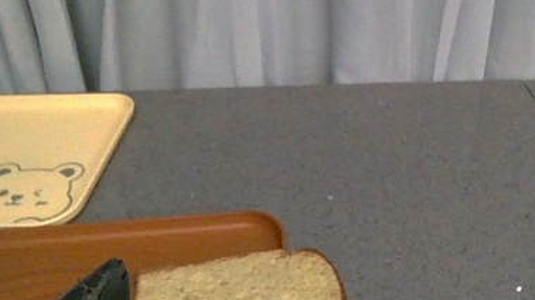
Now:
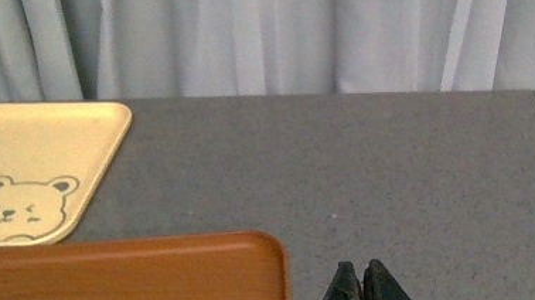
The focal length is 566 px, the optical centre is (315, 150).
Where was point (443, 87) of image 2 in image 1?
[436, 77]
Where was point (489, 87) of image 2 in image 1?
[480, 76]
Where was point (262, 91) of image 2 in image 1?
[260, 81]
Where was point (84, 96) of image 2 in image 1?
[87, 88]
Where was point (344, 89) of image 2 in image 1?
[340, 79]
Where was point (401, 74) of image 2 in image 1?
[394, 65]
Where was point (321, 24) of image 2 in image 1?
[317, 17]
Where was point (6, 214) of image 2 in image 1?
[14, 198]
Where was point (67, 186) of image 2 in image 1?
[72, 172]
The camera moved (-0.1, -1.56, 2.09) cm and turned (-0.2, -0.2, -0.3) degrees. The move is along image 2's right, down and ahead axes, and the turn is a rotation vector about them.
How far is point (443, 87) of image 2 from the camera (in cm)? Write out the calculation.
In image 1: (436, 77)
Lens distortion: small
With the camera's turn undone = (436, 77) rotated by (0.2, 0.2, 0.3) degrees = (439, 76)
Parallax in y = 76 - 87 = -11 px
Pixels from centre = 76 - 150 = -74 px
Depth = (focal length * move down - pixels from centre * move ahead) / parallax = (566 * (-1.56) - (-74) * 2.09) / (-11) = (-882.96 - (-154.66)) / (-11) = -728.3 / (-11) = 66.2 cm
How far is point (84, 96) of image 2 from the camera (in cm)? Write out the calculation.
In image 1: (87, 88)
Lens distortion: small
With the camera's turn undone = (87, 88) rotated by (0.2, 0.2, 0.3) degrees = (90, 85)
Parallax in y = 85 - 96 = -11 px
Pixels from centre = 85 - 150 = -65 px
Depth = (focal length * move down - pixels from centre * move ahead) / parallax = (566 * (-1.56) - (-65) * 2.09) / (-11) = (-882.96 - (-135.85)) / (-11) = -747.11 / (-11) = 67.9 cm
